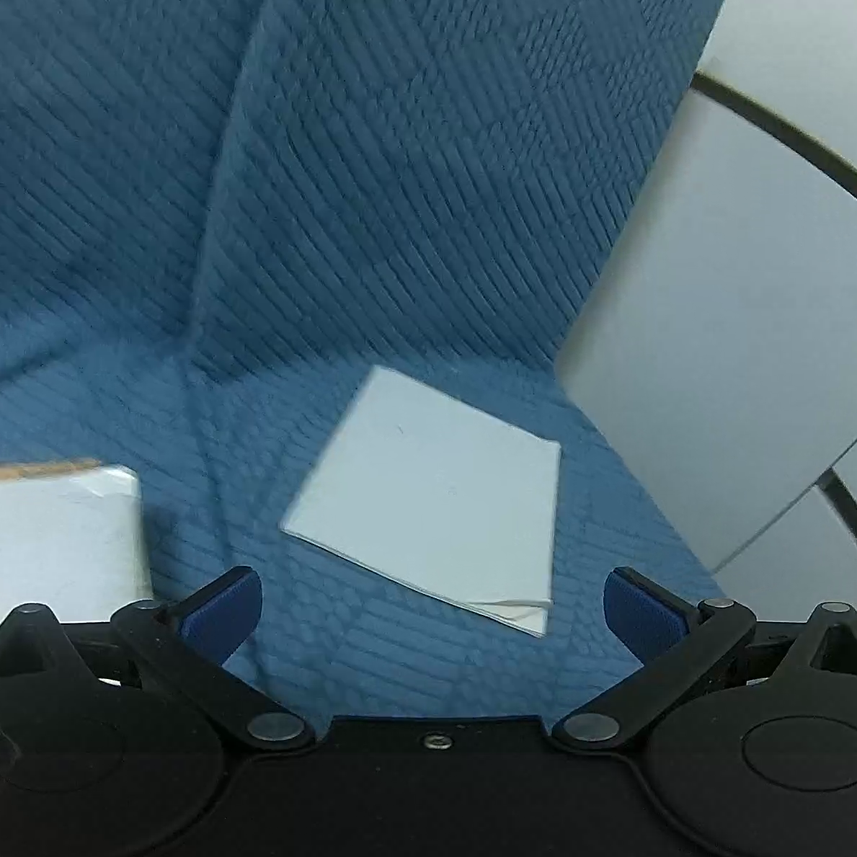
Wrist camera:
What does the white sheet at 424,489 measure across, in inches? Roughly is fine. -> Approx. 7 in.
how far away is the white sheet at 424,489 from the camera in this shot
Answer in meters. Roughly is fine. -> Approx. 0.37 m.
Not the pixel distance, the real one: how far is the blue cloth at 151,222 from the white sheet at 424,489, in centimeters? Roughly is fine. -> Approx. 26 cm.
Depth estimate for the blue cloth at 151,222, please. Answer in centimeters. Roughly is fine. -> Approx. 30 cm.
